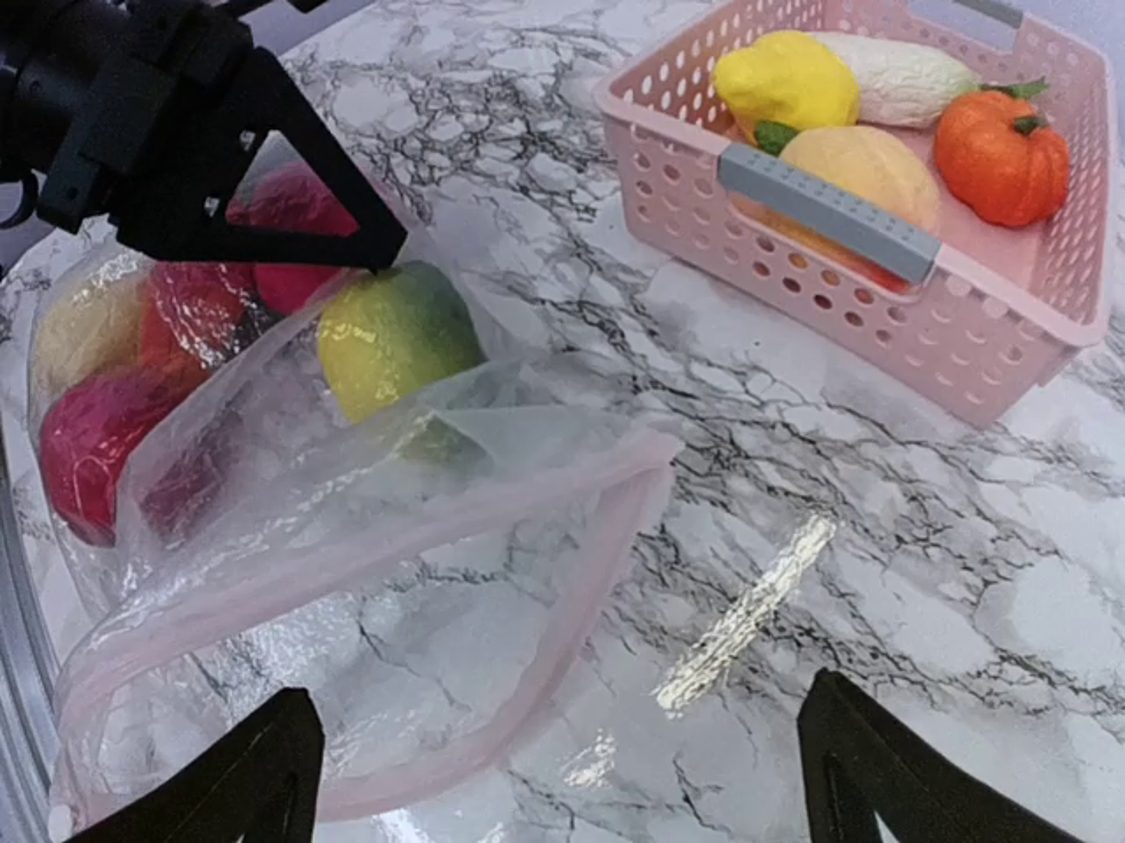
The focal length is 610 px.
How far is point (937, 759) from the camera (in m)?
0.062
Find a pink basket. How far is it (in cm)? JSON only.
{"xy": [1002, 308], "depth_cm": 15.4}
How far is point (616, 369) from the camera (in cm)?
25.1
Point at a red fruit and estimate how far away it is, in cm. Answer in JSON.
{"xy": [95, 425], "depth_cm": 19.4}
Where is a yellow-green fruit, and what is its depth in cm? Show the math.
Position in the image: (396, 334)
Edges: (324, 367), (462, 301)
Apparent size = sqrt((462 - 324)**2 + (367 - 301)**2) = 153 px
Physical size ~ 5.2 cm
Depth = focal length * physical size / apparent size = 610 * 5.2 / 153 = 20.7 cm
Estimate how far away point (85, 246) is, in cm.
38.3
